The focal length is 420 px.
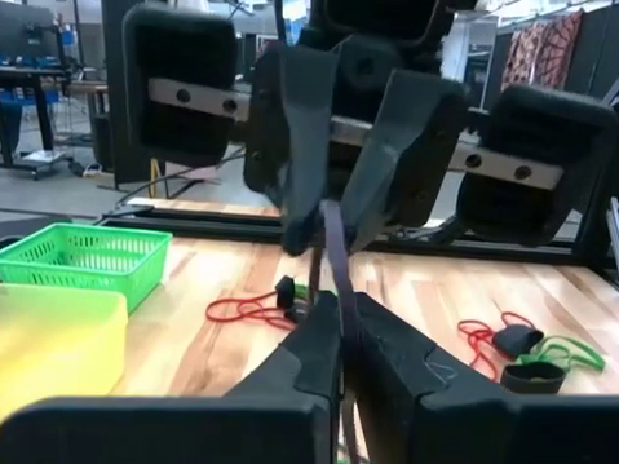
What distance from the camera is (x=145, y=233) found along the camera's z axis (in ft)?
1.633

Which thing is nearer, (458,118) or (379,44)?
(458,118)

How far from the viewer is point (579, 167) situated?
0.159 metres

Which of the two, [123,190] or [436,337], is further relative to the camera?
[123,190]

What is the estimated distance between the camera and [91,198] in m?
3.413

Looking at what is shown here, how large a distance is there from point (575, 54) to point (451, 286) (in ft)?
13.096

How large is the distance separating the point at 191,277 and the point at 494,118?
42.6 cm

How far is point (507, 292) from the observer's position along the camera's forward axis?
52.5 centimetres

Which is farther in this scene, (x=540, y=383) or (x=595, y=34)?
(x=595, y=34)

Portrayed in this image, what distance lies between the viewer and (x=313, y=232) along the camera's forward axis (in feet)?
0.348

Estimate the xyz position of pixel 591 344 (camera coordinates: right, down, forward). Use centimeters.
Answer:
(29.0, 11.6, 42.8)

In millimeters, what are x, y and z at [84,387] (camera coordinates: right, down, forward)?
(-153, 106, 281)

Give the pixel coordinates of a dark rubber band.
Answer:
(334, 259)

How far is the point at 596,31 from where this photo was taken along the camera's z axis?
3.319m

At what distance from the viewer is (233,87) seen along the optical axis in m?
0.175

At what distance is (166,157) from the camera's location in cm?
18.8

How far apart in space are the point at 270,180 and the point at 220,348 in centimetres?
26.8

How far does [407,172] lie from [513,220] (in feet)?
0.204
